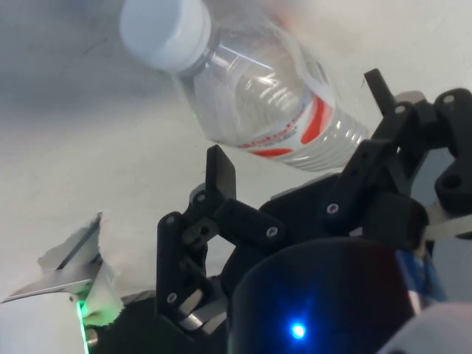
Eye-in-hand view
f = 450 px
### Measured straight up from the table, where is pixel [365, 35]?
0.0 centimeters.

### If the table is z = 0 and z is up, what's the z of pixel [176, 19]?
4.5 centimeters.

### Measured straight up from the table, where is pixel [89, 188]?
0.0 centimeters.

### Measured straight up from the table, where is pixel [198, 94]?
5.2 centimeters.

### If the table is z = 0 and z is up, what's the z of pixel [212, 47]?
4.7 centimeters.

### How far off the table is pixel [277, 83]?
5.7 centimeters.

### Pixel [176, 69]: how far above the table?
5.0 centimeters.

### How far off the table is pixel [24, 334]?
5.7 centimeters.

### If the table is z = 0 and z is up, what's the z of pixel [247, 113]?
6.2 centimeters.

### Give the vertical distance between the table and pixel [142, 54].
4.5 centimeters.

